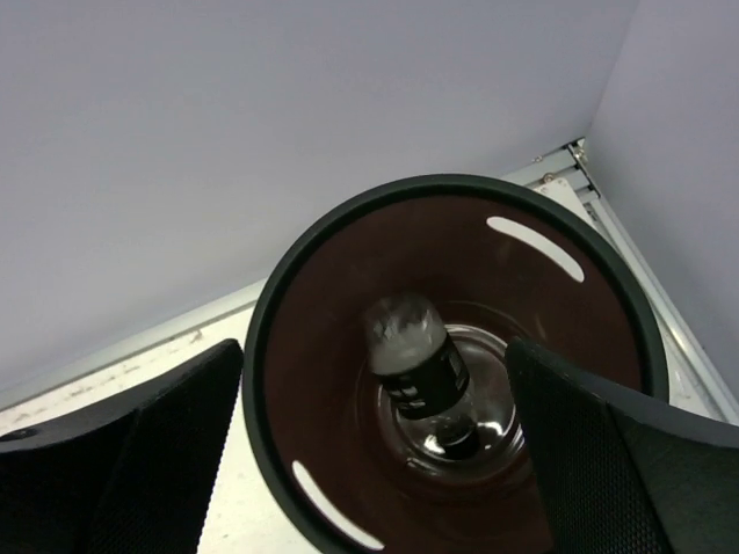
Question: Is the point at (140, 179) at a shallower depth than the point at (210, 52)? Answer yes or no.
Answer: No.

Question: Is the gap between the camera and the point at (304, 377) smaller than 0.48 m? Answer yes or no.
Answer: Yes.

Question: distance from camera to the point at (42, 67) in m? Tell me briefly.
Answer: About 0.263 m.

